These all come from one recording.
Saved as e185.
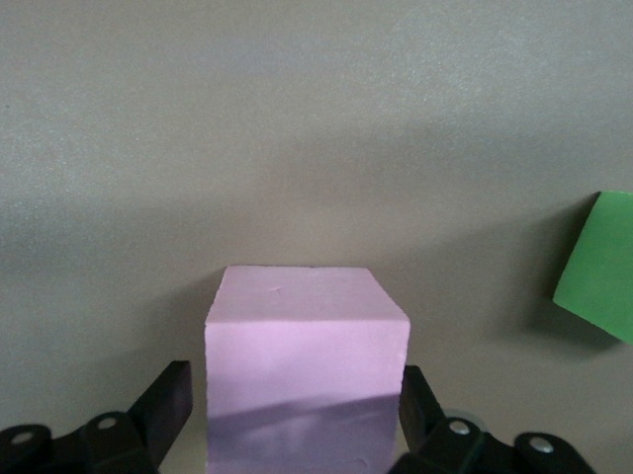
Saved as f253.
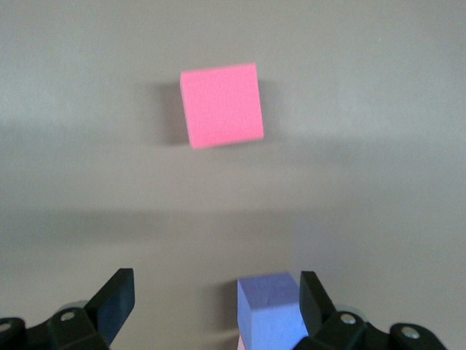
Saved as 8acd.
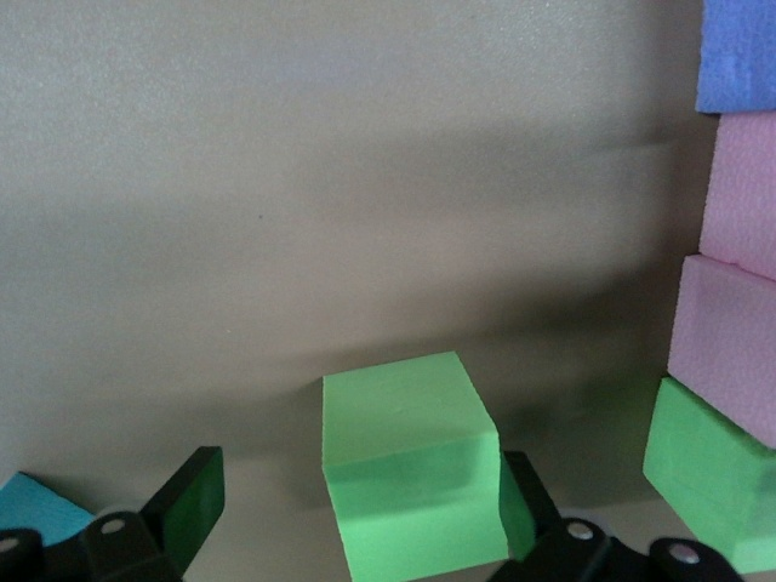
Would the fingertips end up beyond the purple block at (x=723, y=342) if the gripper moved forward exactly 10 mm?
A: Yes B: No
B: No
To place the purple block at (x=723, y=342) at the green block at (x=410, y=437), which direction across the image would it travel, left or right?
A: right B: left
B: left
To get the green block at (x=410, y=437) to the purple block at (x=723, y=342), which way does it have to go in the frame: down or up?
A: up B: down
A: up
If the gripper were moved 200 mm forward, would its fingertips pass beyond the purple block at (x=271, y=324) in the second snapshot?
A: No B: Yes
B: Yes
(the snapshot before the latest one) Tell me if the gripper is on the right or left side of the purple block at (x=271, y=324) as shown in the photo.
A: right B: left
B: left
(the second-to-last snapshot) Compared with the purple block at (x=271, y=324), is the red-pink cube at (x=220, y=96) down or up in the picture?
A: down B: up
B: up
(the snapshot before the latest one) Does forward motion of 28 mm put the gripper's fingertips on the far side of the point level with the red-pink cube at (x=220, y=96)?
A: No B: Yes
A: No
